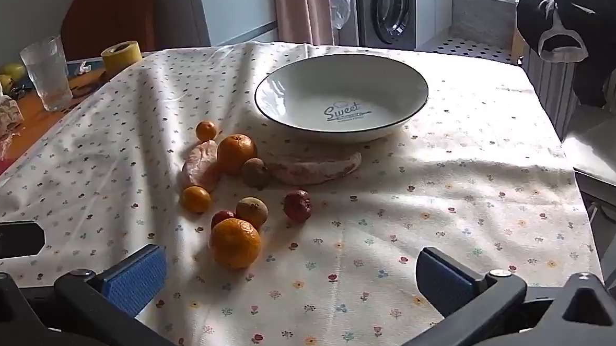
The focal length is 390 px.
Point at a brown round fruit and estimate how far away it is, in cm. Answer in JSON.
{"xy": [297, 201], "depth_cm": 32.3}
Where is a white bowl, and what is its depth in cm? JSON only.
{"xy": [334, 97], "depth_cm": 49.6}
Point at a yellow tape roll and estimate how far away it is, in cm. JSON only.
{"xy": [122, 55], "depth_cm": 68.5}
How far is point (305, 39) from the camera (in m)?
1.447
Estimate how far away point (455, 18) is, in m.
2.604
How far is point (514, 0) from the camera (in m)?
2.232
